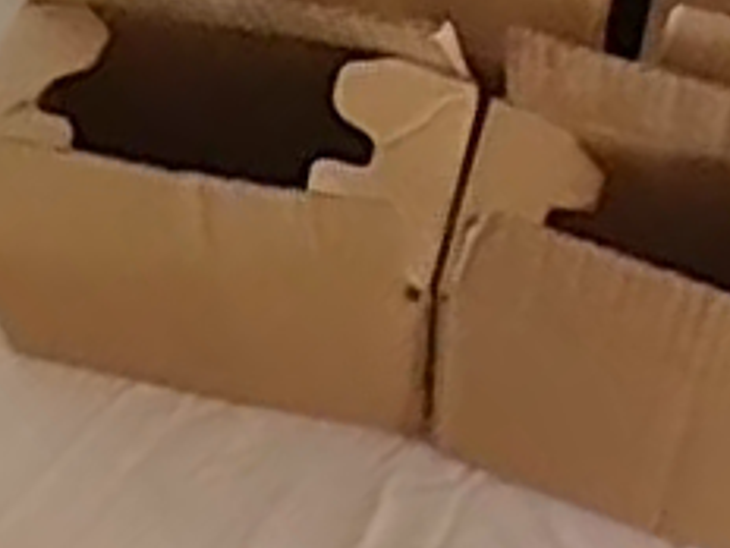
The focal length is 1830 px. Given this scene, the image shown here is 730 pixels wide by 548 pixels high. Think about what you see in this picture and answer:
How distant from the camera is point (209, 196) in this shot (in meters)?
0.620

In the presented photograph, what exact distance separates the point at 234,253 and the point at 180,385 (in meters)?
0.121

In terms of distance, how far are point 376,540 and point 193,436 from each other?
8.7cm

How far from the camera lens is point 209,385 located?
2.445ft

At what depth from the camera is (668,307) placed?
23.33 inches

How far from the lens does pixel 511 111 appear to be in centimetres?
68.0

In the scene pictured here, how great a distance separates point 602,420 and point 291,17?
0.183 m

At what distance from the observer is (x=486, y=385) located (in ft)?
2.213

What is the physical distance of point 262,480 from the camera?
0.731 metres

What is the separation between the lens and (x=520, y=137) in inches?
26.65

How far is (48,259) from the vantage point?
0.676 metres

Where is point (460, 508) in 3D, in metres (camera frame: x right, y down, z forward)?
(0.038, 0.094, 0.727)

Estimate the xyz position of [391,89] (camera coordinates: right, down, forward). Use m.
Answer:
(0.009, -0.066, 0.661)

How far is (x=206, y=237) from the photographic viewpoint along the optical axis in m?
0.641

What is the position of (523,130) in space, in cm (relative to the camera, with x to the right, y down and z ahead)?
(5.8, -5.2, 67.7)
